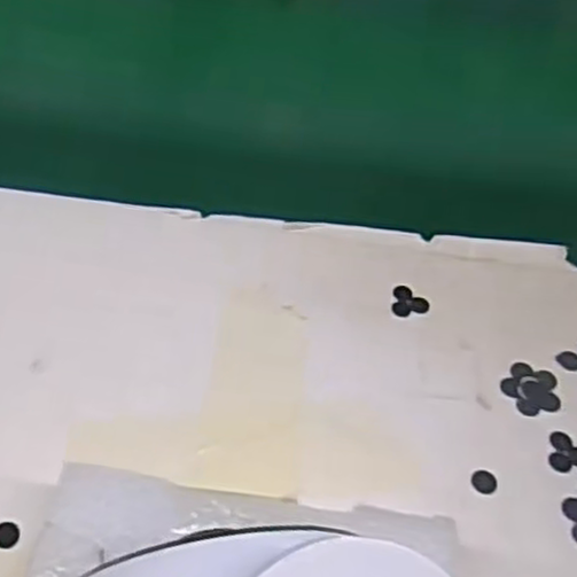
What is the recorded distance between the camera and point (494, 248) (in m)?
0.444

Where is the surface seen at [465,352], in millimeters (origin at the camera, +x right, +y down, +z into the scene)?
(83, 30, 402)

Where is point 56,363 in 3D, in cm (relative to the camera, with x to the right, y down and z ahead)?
(-10.8, 3.5, 36.7)

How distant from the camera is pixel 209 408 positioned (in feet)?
1.191

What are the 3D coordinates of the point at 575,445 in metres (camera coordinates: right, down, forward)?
(0.124, 0.068, 0.379)

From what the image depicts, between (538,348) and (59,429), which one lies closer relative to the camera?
(59,429)

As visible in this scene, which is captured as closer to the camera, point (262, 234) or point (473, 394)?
point (473, 394)

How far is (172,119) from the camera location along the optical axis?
1249mm

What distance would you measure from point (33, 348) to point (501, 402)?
0.219 meters

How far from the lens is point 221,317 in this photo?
394mm

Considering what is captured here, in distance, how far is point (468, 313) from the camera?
415mm

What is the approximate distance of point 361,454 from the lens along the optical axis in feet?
1.173

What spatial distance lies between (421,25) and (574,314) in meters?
0.910

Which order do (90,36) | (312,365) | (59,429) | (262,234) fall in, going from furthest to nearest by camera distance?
(90,36)
(262,234)
(312,365)
(59,429)

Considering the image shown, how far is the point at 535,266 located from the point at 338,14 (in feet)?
2.897

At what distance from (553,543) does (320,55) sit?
1011mm

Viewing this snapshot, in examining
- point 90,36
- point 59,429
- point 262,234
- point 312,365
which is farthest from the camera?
point 90,36

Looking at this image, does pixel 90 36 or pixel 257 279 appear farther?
pixel 90 36

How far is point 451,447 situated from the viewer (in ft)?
1.209

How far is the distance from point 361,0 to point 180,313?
945 mm

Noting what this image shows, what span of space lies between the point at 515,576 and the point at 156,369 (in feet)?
0.556

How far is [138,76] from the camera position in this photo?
1.216 m

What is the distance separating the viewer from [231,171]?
1289mm
